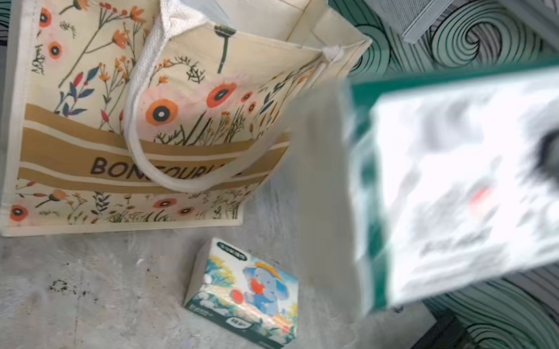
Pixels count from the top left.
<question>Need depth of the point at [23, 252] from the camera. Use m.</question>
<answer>0.344 meters</answer>
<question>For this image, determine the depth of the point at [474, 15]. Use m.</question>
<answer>0.772 meters</answer>
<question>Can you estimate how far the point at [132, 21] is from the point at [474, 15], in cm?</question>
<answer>71.0 centimeters</answer>
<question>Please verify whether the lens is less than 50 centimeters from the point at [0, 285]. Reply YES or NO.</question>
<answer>YES</answer>
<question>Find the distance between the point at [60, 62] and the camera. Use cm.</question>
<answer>24.0 centimeters</answer>
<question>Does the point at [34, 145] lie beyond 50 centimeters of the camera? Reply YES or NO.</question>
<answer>NO</answer>
